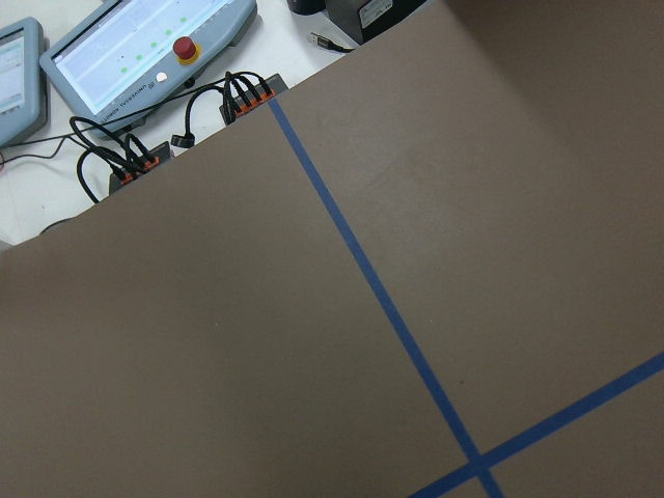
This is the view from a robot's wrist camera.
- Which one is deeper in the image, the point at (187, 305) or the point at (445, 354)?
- the point at (187, 305)
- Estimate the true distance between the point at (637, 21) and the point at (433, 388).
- 0.397m
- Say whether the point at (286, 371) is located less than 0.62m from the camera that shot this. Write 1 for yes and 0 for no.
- 1
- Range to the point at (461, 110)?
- 0.464m
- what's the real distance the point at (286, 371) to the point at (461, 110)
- 0.295m
